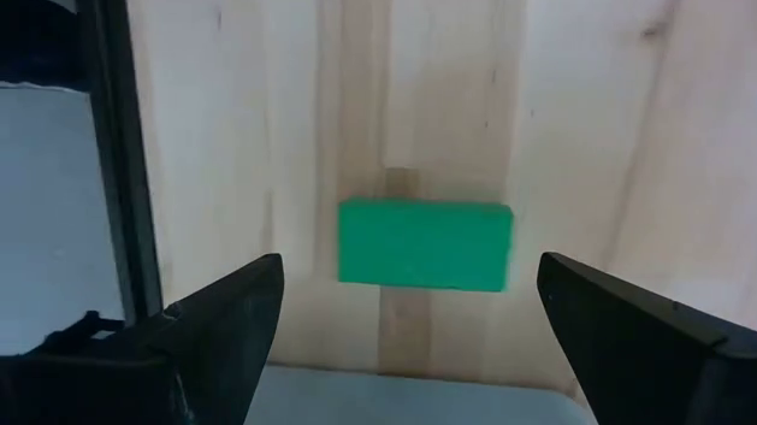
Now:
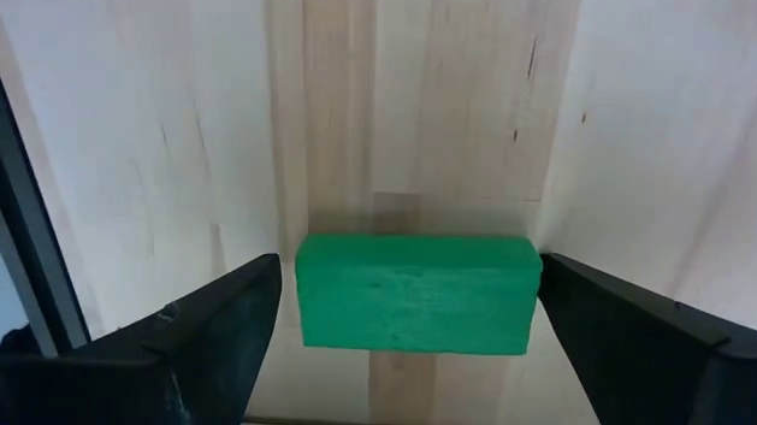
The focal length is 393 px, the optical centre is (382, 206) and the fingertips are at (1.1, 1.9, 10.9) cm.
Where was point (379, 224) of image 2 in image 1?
[389, 190]
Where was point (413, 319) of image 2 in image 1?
[421, 262]
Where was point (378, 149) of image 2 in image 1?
[391, 135]
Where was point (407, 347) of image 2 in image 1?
[417, 283]
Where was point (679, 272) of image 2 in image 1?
[611, 232]
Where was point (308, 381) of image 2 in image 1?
[330, 323]
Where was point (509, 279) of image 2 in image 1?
[491, 235]
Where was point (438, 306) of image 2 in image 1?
[440, 253]
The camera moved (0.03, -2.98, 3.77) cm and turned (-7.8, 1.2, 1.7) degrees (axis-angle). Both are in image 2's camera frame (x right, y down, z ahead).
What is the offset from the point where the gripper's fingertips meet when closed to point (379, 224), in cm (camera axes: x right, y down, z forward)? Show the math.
Match in image 1: (389, 190)
Lens distortion: small
With the camera's turn undone = (389, 190) rotated by (7.8, -1.2, -1.7) degrees = (380, 136)
Shift in y = 136 - 224 = -88 px
Pixels from centre = 136 - 206 = -70 px
Depth = (focal length * move down - pixels from centre * move ahead) / shift = (393 * (-2.98) - (-70) * 3.77) / (-88) = (-1171.14 - (-263.9)) / (-88) = -907.24 / (-88) = 10.3 cm
Right of the camera = (x - centre x) * depth / focal length = (379 - 382) * 10.3 / 393 = -0.1 cm
Down from the camera = (y - centre y) * depth / focal length = (224 - 206) * 10.3 / 393 = 0.5 cm
Offset = (right, down, depth) - fingertips = (-0.1, 0.5, 10.3) - (1.1, 1.9, 10.9) = (-1.2, -1.4, -0.6) cm
Between the fingers? maybe
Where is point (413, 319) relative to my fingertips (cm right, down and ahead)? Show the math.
Match in image 1: (421, 262)
Lens distortion: small
With the camera's turn undone = (421, 262) rotated by (7.8, -1.2, -1.7) degrees = (413, 207)
Shift in y = 207 - 319 = -112 px
Pixels from centre = 207 - 206 = 1 px
Depth = (focal length * move down - pixels from centre * move ahead) / shift = (393 * (-2.98) - 1 * 3.77) / (-112) = (-1171.14 - 3.77) / (-112) = -1174.91 / (-112) = 10.5 cm
Right of the camera = (x - centre x) * depth / focal length = (413 - 382) * 10.5 / 393 = 0.8 cm
Down from the camera = (y - centre y) * depth / focal length = (319 - 206) * 10.5 / 393 = 3.0 cm
Offset = (right, down, depth) - fingertips = (0.8, 3.0, 10.5) - (1.1, 1.9, 10.9) = (-0.3, 1.1, -0.4) cm
Between the fingers? yes
